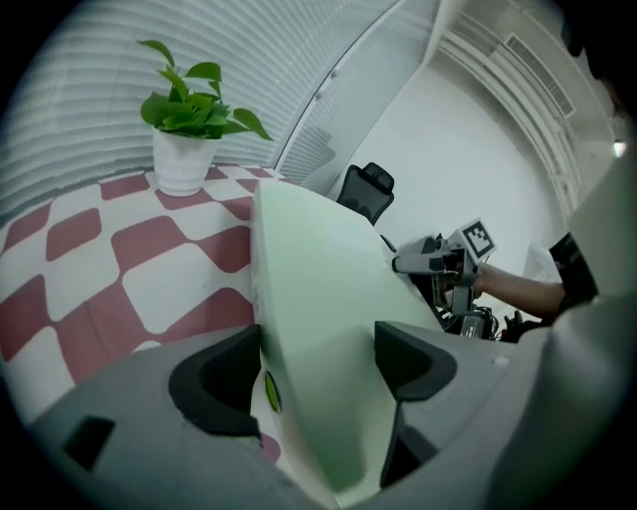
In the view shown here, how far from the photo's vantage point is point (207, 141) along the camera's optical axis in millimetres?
154

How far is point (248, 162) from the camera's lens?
1.455 ft

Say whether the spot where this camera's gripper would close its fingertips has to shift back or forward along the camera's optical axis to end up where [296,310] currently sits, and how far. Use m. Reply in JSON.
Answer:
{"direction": "back", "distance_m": 0.025}

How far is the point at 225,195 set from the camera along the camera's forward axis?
10.08 inches

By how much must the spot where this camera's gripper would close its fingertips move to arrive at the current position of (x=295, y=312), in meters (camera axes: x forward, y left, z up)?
(-0.026, 0.022, 0.018)

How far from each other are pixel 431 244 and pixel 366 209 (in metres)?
0.92

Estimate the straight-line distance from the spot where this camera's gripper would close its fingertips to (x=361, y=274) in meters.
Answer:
0.05

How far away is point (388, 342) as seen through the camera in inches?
2.73

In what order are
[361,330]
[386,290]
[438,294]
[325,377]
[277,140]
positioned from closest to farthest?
[325,377], [361,330], [386,290], [438,294], [277,140]

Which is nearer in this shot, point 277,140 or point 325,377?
point 325,377

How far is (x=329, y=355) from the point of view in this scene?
7.6 centimetres

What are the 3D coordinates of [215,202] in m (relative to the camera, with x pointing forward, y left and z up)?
(0.227, 0.181, 0.086)

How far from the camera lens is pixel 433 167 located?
127.2 centimetres

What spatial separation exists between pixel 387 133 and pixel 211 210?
177.8cm

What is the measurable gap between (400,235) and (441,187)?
74.6 centimetres

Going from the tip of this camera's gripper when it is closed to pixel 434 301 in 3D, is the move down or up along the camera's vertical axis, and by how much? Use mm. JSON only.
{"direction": "down", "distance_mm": 37}

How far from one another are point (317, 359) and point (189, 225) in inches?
8.74

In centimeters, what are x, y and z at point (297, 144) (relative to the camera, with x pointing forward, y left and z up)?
(57.7, 9.5, 47.0)

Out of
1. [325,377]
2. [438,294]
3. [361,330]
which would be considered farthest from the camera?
[438,294]

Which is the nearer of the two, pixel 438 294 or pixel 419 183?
pixel 438 294

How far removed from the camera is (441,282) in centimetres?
21.1

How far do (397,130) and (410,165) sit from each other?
0.39m

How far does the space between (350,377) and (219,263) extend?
0.17 m

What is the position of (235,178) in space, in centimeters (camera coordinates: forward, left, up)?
(32.5, 20.7, 18.1)

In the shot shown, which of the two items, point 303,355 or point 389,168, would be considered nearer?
point 303,355

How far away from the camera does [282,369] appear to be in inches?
2.55

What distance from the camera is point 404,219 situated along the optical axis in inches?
63.82
